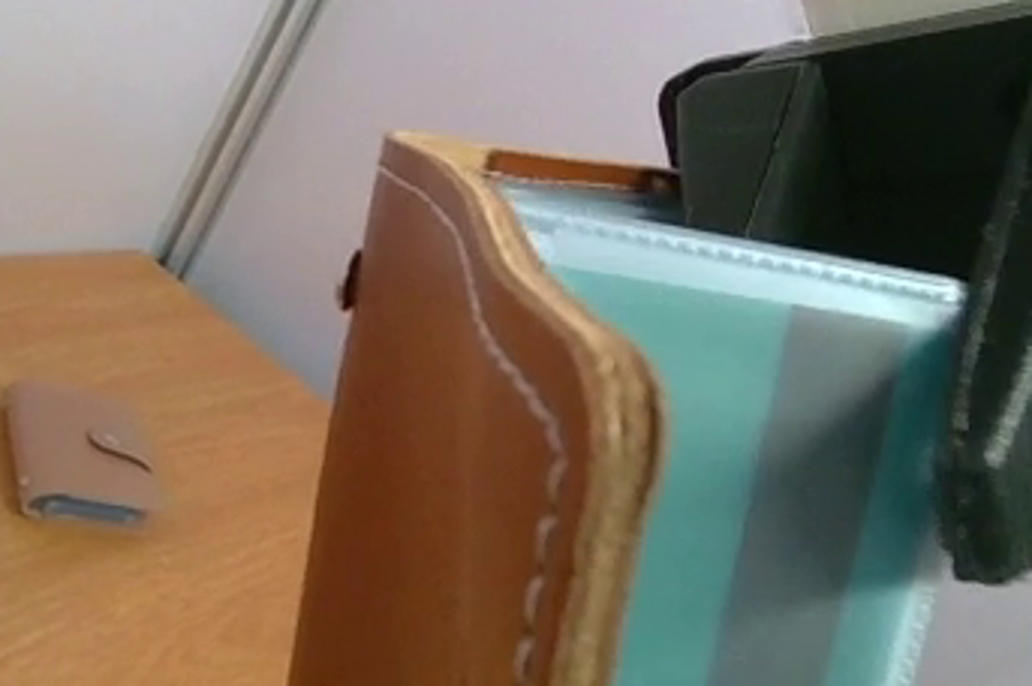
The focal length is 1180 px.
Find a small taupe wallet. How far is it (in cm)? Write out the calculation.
Pixel: (85, 467)
Opposite edges: (13, 454), (151, 454)
Apparent size = 151 - 13 = 138 px
Real size ~ 8.0 cm
Depth = focal length * real size / apparent size = 1180 * 8.0 / 138 = 68.4 cm
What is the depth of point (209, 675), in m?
0.598
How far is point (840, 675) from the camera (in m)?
0.116
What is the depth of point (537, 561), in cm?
7.2
